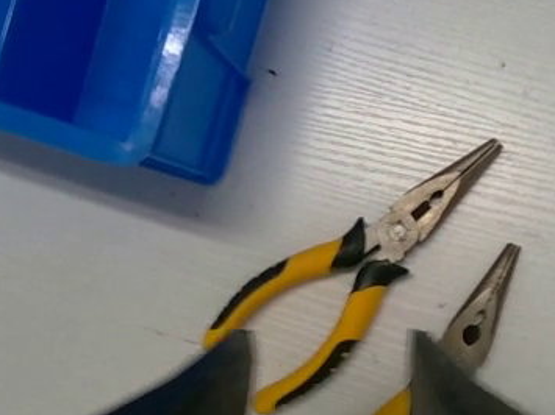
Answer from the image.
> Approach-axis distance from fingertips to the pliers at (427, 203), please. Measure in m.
Roughly 0.120 m ahead of the tips.
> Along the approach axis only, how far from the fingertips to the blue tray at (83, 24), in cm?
Looks like 20.2 cm.
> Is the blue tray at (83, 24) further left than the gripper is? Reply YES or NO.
YES
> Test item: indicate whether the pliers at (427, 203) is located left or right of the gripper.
Hmm, right.
